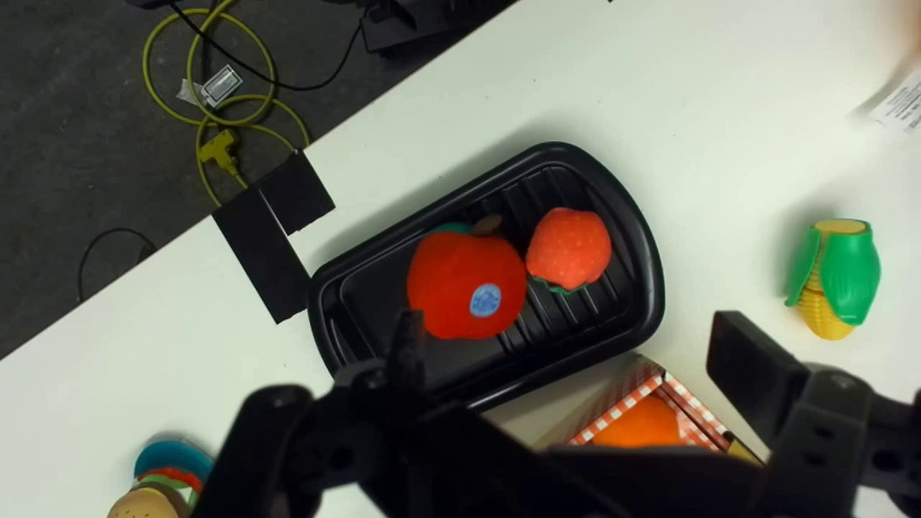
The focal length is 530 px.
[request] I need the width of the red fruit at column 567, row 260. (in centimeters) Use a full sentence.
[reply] A gripper closing on the red fruit at column 567, row 260 needs an opening of about 5.1 centimeters.
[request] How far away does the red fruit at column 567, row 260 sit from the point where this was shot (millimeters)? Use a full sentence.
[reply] From where the picture was taken, the red fruit at column 567, row 260 is about 333 millimeters away.
